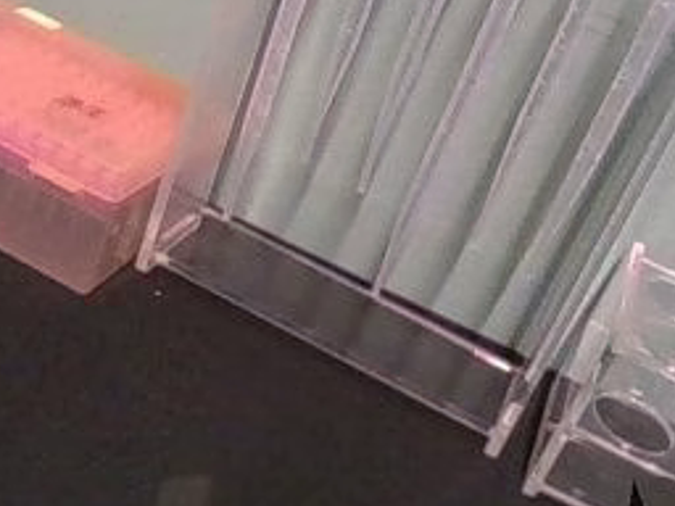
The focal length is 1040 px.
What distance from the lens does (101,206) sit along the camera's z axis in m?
0.360

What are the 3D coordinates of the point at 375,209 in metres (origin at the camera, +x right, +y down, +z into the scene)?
(0.016, -0.019, 0.435)

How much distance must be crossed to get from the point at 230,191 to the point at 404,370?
110 mm

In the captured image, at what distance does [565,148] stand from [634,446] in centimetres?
11.3

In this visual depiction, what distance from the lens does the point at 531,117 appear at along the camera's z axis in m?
0.394

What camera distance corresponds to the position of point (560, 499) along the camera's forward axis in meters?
0.369

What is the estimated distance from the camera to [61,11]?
0.447 m

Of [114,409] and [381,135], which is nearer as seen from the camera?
[114,409]

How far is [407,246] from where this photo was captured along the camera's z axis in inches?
17.19

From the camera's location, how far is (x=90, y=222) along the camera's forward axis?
14.42 inches

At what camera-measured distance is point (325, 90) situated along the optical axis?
0.419m

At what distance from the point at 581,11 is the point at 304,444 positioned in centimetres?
18.2

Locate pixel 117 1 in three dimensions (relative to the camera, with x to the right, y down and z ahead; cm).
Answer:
(-9.3, -10.7, 43.7)

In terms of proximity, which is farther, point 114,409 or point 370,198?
point 370,198

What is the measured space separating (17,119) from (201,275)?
0.092 meters

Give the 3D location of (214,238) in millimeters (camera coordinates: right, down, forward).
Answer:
(-50, -7, 432)

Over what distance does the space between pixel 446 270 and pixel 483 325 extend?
0.094 feet

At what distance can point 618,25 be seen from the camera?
1.207 ft

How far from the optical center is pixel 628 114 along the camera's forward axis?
38.1 cm

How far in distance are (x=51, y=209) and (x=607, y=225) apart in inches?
7.83
